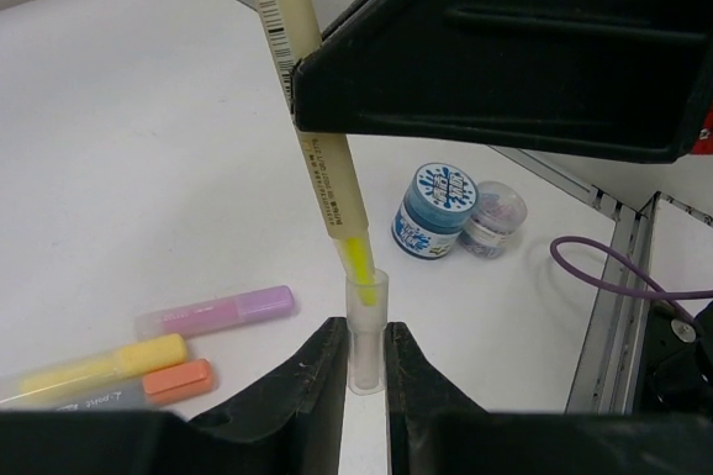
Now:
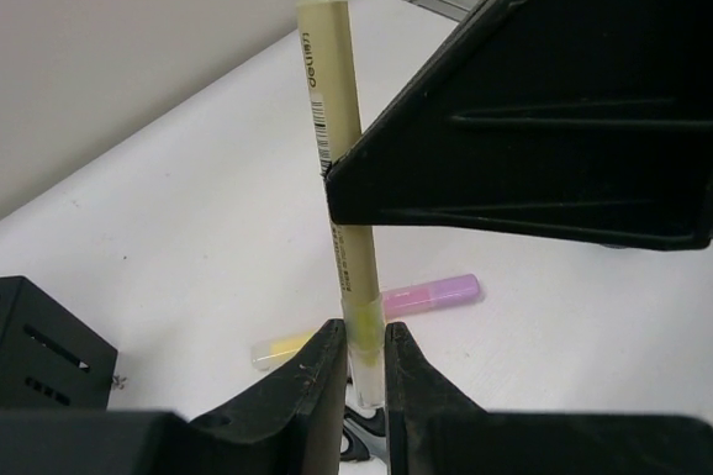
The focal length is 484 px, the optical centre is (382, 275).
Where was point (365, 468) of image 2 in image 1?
out of view
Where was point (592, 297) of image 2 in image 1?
[407, 307]
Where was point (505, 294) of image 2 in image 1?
[321, 306]
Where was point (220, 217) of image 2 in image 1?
out of view
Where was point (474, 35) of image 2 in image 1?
moved
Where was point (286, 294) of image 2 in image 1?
[47, 313]
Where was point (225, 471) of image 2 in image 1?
on the gripper
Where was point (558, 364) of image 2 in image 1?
hidden
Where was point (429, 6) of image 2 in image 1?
out of view
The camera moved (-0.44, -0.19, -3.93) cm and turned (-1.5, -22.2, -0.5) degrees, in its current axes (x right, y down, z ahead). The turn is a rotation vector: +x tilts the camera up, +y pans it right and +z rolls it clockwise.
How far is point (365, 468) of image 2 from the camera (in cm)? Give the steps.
Match in image 1: out of view, so can't triangulate
Estimated depth ~ 36.6 cm
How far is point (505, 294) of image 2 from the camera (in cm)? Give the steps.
Match in image 1: (321, 306)
Lens distortion: small
Corrected for the turn = (321, 306) rotated by (1.5, 22.2, 0.5) degrees = (512, 294)
Disparity in x = 512 - 505 = 7 px, too small to triangulate
Estimated depth ~ 44.0 cm
